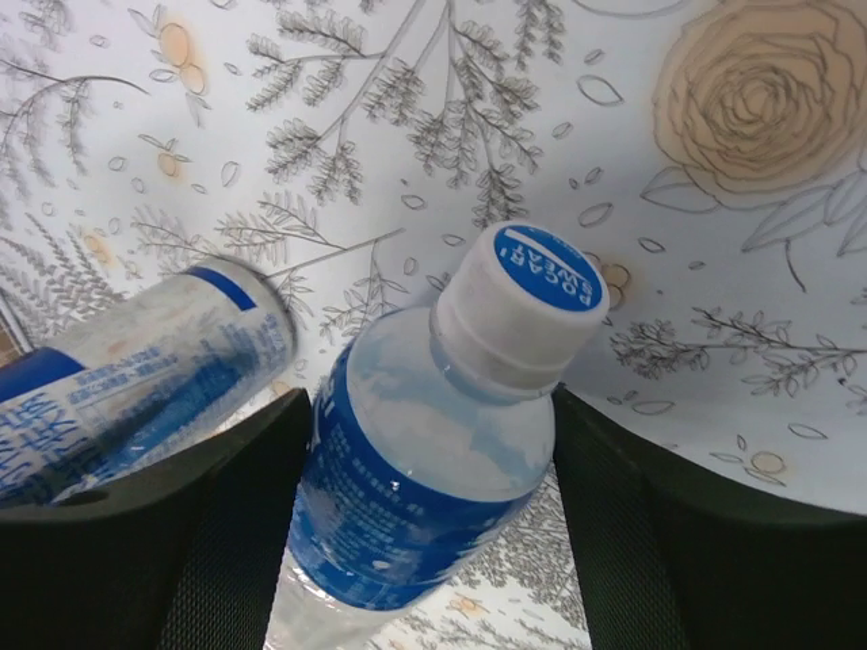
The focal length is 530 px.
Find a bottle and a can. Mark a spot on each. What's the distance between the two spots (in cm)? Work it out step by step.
Bottle: pixel (431, 446), depth: about 11.0 cm
Can: pixel (140, 379), depth: about 15.1 cm
Offset in the image plane: about 8.4 cm
Depth offset = 15.1 - 11.0 = 4.1 cm
Straight-line distance = sqrt(offset in the image plane^2 + depth offset^2) = sqrt(8.4^2 + 4.1^2) = 9.3 cm
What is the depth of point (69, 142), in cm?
20.6
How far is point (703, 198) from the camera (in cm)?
11.5
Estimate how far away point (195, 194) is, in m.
0.188
